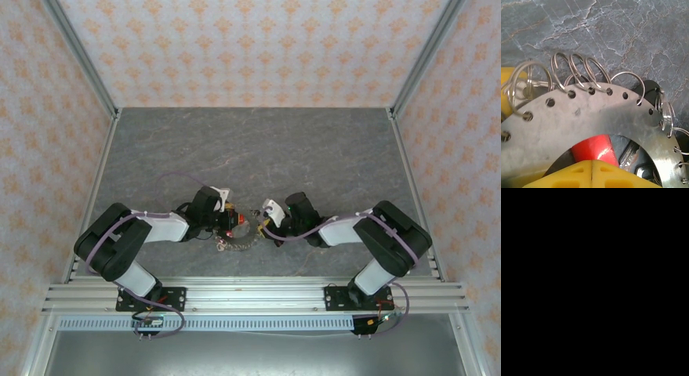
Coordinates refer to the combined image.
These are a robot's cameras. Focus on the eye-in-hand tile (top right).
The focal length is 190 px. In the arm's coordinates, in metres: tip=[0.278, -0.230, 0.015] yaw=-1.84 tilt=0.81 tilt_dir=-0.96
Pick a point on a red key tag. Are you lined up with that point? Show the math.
Red key tag: pixel (596, 148)
Spot straight below the gripper: (584, 167)
Error right in the picture ~ 0.001 m
Error up in the picture ~ 0.011 m
Picture right, in the arm's axes = (cos(yaw), sin(yaw)) = (cos(-1.84), sin(-1.84)) = (-0.266, -0.964)
Picture up, in the arm's axes = (-sin(yaw), cos(yaw)) = (0.964, -0.266)
Move = error right * picture right + error up * picture up = 0.001 * (-0.266, -0.964) + 0.011 * (0.964, -0.266) = (0.010, -0.004) m
Goal = tip + move = (0.278, -0.230) + (0.010, -0.004) = (0.288, -0.234) m
Distance to move = sqrt(0.010**2 + (-0.004)**2) = 0.011 m
Lined up (within 0.02 m)? 0.011 < 0.02, so yes
